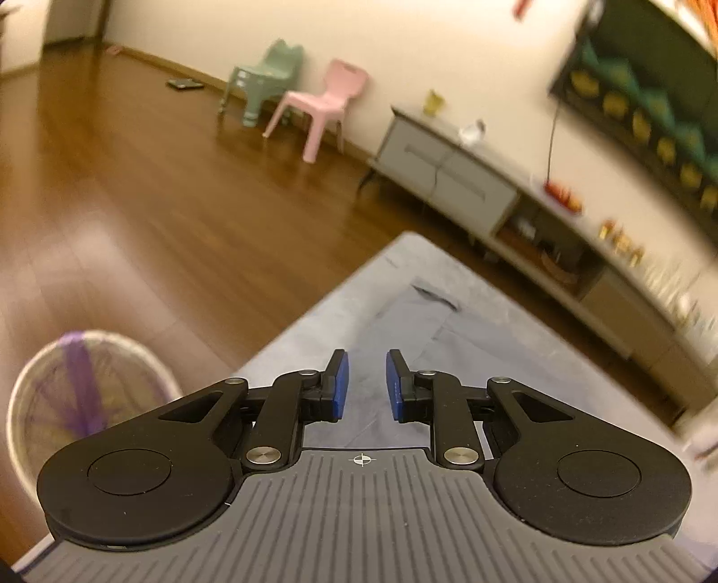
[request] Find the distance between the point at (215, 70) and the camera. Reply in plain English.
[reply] Estimated at 2.24 metres.
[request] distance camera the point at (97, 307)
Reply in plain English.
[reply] 0.70 metres from the camera.
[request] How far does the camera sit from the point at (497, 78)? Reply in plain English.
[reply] Roughly 1.43 metres from the viewpoint.
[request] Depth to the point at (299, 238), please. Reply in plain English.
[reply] That's 1.26 metres.
